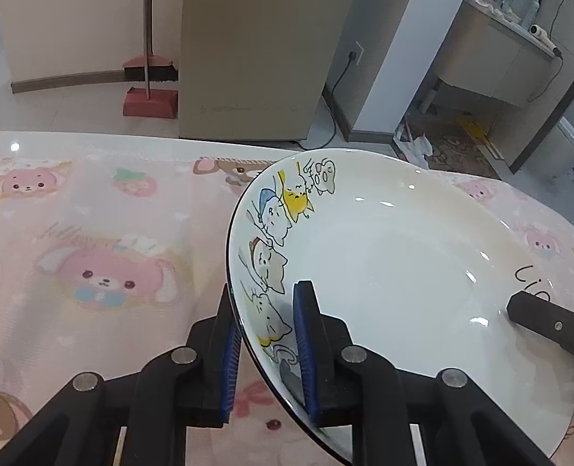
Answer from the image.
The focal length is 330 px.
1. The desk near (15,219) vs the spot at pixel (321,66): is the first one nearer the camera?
yes
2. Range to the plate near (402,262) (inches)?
about 7.5 in
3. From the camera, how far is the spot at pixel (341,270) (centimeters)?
about 17.2 cm
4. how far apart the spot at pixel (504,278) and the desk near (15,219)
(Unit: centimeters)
about 32.9 cm
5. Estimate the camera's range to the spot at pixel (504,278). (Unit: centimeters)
about 18.4 cm
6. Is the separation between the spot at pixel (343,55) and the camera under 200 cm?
yes
